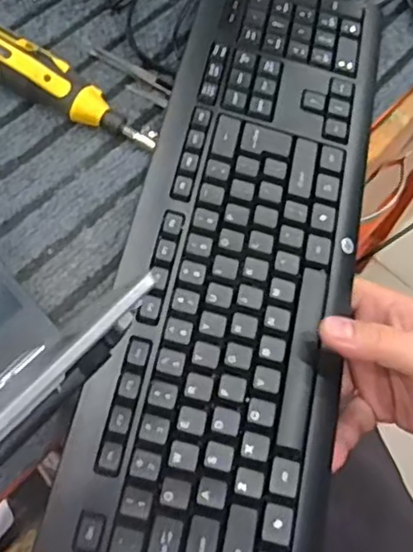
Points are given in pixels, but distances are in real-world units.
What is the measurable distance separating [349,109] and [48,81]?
0.22 m

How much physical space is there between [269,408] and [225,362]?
36mm

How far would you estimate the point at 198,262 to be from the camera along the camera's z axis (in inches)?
15.70

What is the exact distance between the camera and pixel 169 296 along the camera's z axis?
38.7cm

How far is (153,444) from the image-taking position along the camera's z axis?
358mm

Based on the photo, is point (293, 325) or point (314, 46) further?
point (314, 46)

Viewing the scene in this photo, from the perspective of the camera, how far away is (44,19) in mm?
497

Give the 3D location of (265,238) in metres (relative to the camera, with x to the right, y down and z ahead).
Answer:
(0.038, -0.024, 0.411)

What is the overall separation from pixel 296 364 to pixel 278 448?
0.162 feet

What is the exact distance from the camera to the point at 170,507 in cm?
35.0

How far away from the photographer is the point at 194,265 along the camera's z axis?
1.304 feet

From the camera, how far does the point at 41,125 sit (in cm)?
45.4

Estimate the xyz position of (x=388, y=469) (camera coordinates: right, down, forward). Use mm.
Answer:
(161, 170, 592)

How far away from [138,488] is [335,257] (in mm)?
186

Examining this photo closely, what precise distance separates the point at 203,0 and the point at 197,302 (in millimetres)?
240

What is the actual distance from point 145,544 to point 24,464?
83 millimetres

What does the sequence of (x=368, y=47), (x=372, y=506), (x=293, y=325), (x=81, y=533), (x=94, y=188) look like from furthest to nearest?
(x=372, y=506)
(x=368, y=47)
(x=94, y=188)
(x=293, y=325)
(x=81, y=533)

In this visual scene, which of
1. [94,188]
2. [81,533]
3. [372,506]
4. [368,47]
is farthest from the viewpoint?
[372,506]

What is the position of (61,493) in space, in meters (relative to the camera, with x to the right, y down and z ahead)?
(-0.076, 0.112, 0.343)

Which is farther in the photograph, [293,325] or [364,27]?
[364,27]

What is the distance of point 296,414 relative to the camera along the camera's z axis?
38.0cm

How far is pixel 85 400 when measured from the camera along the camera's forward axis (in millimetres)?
361

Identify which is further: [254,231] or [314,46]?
[314,46]
